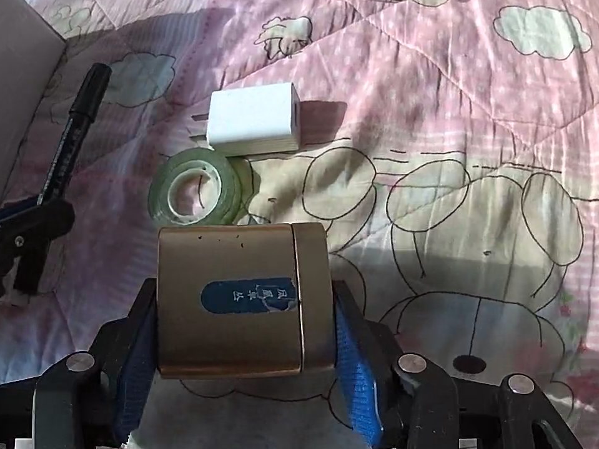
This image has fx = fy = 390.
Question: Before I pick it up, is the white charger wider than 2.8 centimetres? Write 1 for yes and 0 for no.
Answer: 1

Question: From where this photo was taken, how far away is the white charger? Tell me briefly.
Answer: The camera is 18.1 centimetres from the white charger.

